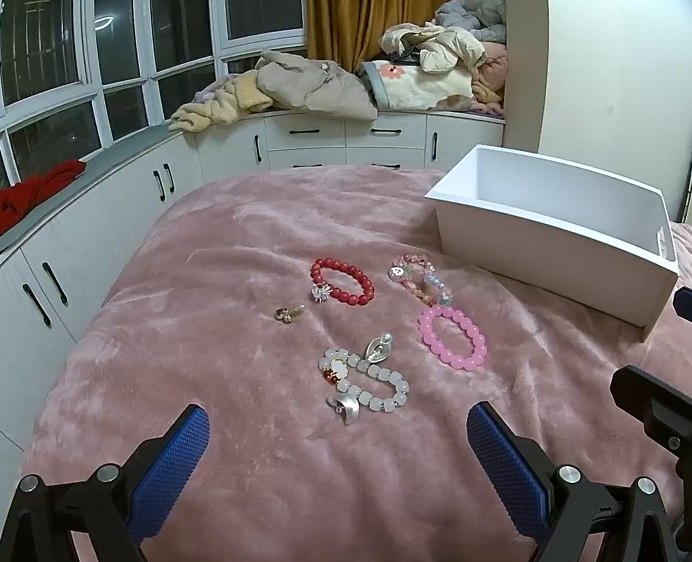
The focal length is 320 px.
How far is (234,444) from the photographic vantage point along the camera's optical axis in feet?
0.664

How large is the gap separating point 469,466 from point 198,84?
2320mm

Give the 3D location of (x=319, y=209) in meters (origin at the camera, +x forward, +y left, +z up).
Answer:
(0.441, 0.037, 0.101)

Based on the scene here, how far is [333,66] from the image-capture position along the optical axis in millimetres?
1264

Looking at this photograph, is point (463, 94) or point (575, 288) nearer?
point (575, 288)

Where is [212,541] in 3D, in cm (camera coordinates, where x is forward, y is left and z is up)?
(14.4, 8.7, -16.7)

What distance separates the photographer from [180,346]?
0.269 metres

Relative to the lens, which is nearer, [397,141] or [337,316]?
[337,316]

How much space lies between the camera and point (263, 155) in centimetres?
138.3

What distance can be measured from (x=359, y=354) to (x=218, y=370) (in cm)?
12.3

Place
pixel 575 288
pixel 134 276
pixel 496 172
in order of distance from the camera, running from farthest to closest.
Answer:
1. pixel 496 172
2. pixel 134 276
3. pixel 575 288

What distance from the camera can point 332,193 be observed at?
1.542 feet

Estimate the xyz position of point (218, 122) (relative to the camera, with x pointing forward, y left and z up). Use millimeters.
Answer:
(1226, 553, 718)

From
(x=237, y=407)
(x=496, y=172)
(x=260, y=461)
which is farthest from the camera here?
(x=496, y=172)

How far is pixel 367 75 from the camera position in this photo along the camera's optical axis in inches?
45.93

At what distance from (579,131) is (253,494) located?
4.632ft

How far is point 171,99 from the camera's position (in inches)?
67.36

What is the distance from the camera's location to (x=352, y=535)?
156 mm

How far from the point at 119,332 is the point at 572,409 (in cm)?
45.6

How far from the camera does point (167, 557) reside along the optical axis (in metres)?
0.128

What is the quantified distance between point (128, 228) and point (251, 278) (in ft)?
2.811

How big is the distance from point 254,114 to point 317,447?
140.0 cm

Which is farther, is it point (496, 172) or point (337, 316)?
point (496, 172)
